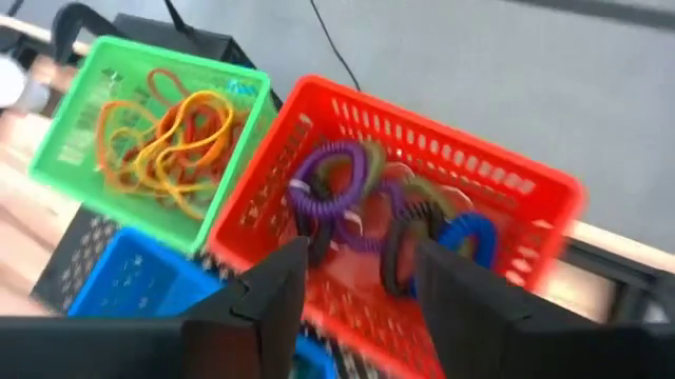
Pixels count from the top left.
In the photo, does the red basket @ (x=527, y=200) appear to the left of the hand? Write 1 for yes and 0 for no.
0
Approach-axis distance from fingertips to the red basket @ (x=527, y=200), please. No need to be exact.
7 centimetres
